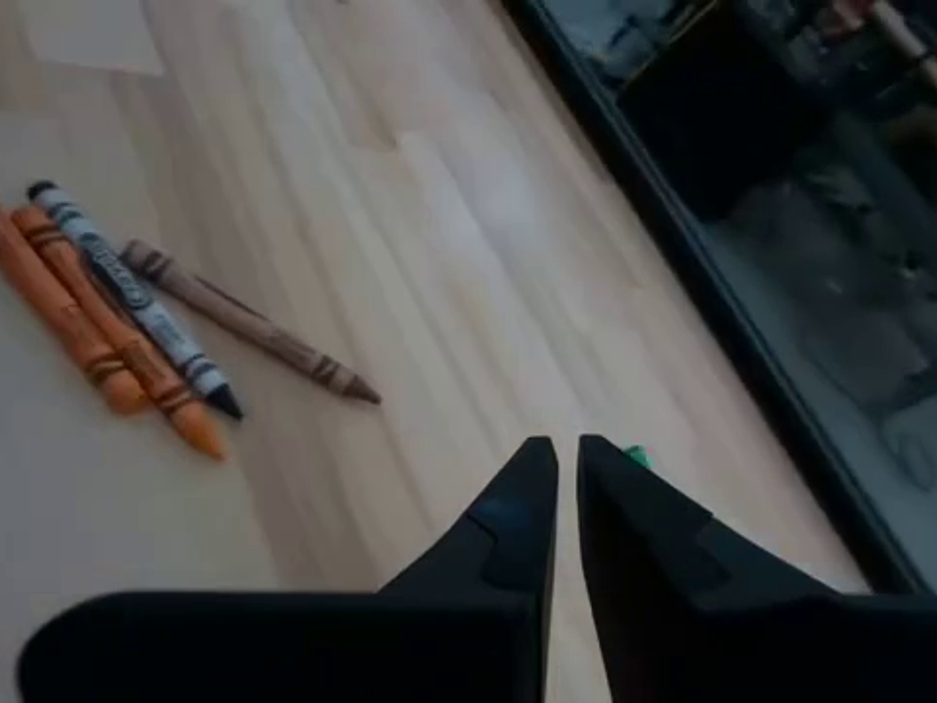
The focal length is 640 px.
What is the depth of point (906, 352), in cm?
251.5
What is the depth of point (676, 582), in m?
0.062
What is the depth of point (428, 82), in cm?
34.3
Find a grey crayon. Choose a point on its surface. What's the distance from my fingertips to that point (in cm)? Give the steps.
Where the fingertips would meet: at (567, 462), depth ≈ 10.9 cm
Grey crayon: at (196, 368), depth ≈ 18.1 cm
Ahead = object depth - fingertip depth = 18.1 - 10.9 = 7.2 cm
Right of the fingertips ≈ -9.9 cm
Down from the fingertips ≈ -1.4 cm
Distance = √(ahead² + right² + down²) = √(7.2² + (-9.9)² + (-1.4)²) = 12.3 cm
